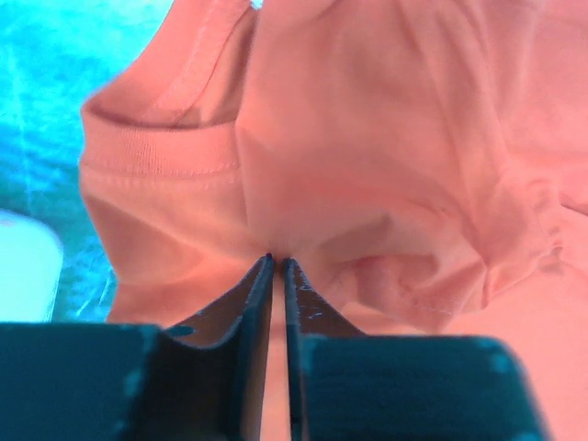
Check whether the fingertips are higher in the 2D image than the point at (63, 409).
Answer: yep
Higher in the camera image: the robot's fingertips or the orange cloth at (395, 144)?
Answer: the orange cloth at (395, 144)
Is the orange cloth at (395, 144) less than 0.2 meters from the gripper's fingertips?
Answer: yep
